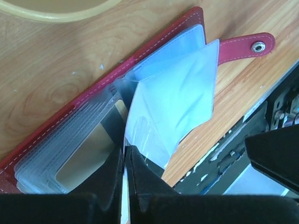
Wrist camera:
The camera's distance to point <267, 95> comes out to 13 inches.
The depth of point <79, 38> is 5 inches.
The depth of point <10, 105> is 4 inches.
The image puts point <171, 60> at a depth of 7 inches.
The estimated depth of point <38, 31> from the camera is 4 inches.
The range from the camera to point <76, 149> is 6 inches.
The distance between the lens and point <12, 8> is 2 inches.
